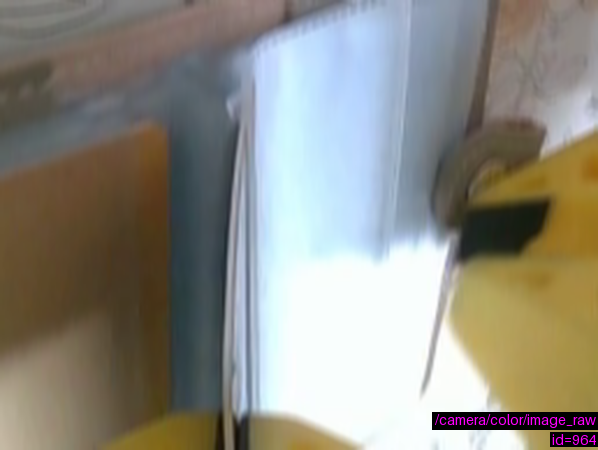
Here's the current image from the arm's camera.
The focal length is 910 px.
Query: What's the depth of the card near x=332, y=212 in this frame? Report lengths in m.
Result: 0.154 m
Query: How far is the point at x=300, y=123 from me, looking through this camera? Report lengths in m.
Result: 0.137 m
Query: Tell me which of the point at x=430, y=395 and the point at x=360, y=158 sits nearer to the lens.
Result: the point at x=360, y=158
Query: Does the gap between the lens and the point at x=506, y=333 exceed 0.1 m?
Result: yes
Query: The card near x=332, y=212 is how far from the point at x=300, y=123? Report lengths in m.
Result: 0.021 m
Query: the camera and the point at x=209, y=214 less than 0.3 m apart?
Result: yes
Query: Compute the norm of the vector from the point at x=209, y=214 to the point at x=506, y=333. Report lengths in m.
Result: 0.056 m
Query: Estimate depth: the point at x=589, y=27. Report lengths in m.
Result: 0.219 m
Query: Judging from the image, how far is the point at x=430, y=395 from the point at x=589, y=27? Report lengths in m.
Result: 0.096 m
